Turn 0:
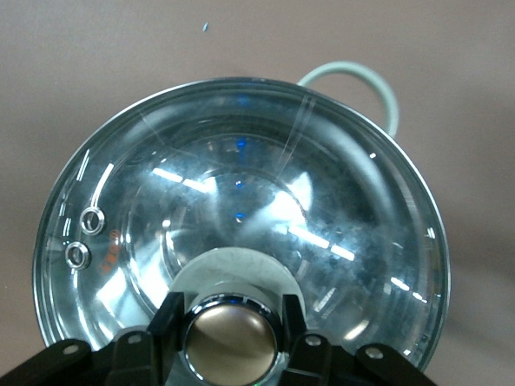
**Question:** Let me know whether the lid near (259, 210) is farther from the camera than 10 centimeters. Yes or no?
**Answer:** yes

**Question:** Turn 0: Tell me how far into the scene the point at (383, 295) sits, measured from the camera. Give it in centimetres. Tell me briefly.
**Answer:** I'd estimate 20.1 centimeters.

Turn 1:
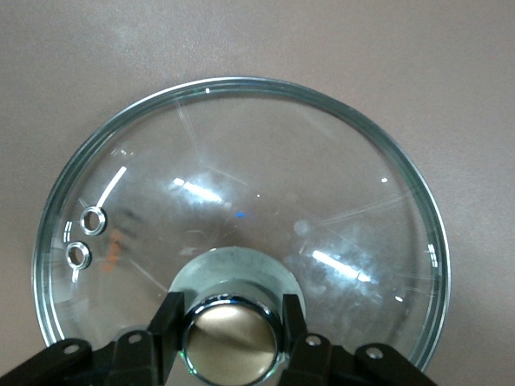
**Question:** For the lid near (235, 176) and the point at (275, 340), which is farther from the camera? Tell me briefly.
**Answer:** The lid near (235, 176) is more distant.

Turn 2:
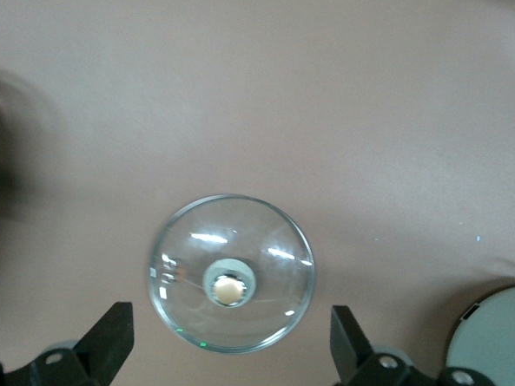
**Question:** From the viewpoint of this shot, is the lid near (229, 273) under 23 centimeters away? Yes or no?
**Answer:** no

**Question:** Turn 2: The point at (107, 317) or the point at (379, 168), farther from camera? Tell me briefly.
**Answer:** The point at (379, 168) is further away.

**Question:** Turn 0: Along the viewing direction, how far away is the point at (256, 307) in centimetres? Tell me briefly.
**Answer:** Around 13.9 centimeters.

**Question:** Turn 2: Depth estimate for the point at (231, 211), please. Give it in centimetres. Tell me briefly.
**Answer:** That's 48.8 centimeters.

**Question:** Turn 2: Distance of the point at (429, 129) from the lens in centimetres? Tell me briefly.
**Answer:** 48.9 centimeters from the camera.

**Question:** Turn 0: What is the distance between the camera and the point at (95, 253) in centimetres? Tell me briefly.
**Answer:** It's roughly 19.8 centimeters from the lens.

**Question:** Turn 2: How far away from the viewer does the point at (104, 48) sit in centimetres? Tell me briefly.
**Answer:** Approximately 46.3 centimeters.

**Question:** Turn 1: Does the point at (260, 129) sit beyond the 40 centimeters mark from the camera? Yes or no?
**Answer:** no

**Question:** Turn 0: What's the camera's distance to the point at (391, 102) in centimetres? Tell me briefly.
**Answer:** It's roughly 32.5 centimeters from the lens.

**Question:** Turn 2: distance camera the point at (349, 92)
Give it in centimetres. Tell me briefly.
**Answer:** Its depth is about 48.0 centimeters.

